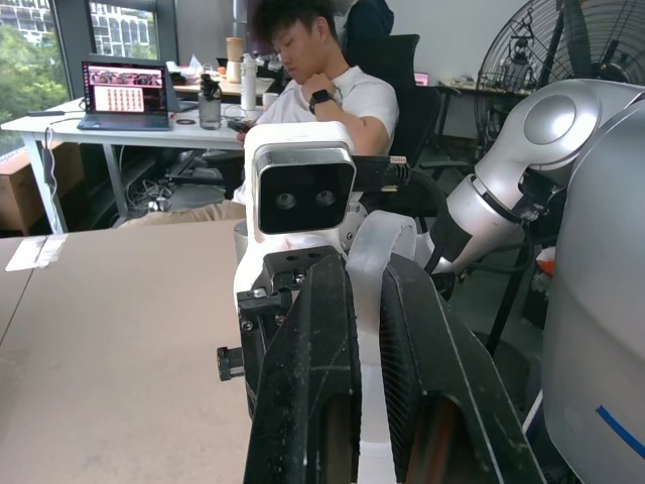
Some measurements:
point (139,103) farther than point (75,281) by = 87.6 cm
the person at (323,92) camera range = 93.5 cm
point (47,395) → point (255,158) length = 31.7 cm
